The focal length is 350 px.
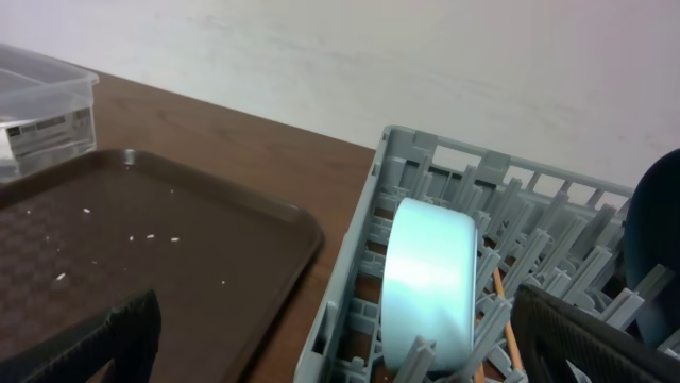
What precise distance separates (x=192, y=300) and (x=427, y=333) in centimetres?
19.2

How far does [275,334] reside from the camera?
0.891 feet

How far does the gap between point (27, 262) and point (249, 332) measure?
0.192m

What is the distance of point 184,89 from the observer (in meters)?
0.669

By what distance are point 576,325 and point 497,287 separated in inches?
11.65

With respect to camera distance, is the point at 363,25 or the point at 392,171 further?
the point at 363,25

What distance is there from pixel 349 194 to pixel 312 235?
0.385 ft

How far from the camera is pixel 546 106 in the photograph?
1.737ft

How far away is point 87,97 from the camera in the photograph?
0.396m

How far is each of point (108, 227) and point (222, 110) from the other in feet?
1.198

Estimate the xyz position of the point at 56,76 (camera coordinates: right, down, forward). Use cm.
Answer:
(-34.2, -13.9, 41.7)

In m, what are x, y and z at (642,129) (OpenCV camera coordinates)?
(0.457, -0.090, 0.511)

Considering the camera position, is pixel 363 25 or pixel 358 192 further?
pixel 363 25

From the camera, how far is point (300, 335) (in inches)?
10.81

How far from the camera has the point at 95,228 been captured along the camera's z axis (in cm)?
32.6

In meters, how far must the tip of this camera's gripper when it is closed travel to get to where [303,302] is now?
0.221

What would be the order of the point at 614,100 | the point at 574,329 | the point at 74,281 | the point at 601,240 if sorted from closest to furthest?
1. the point at 574,329
2. the point at 74,281
3. the point at 601,240
4. the point at 614,100

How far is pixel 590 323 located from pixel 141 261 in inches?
12.83

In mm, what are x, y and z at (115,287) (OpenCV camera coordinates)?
(-179, 79, 275)

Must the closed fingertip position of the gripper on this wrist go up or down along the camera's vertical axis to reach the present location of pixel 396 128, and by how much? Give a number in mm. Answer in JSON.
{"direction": "up", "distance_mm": 115}

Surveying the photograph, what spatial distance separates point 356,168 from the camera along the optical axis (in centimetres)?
55.2

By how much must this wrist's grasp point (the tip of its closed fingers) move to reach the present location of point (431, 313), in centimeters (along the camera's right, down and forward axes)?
(5.2, 3.2, 9.1)

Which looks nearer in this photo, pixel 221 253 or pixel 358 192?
pixel 221 253

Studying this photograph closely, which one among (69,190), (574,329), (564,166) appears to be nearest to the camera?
(574,329)

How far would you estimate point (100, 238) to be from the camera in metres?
0.315

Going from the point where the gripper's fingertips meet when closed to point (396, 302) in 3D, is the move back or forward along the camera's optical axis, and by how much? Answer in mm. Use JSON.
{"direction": "forward", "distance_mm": 93}

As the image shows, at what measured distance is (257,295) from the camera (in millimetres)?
299
